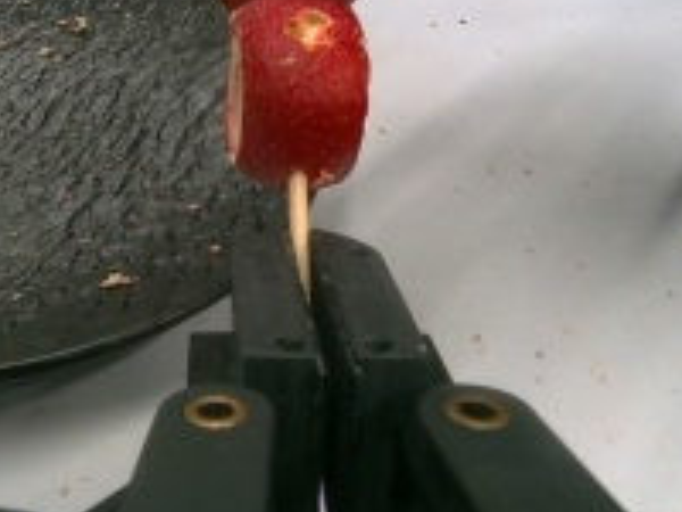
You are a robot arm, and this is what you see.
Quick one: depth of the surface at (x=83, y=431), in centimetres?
16.1
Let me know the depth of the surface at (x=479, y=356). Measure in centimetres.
20.2
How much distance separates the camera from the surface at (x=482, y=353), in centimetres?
20.3
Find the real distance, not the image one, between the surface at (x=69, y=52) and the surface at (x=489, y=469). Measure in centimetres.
23.3
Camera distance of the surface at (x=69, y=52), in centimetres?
25.1
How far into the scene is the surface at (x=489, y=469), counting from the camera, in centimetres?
6.4
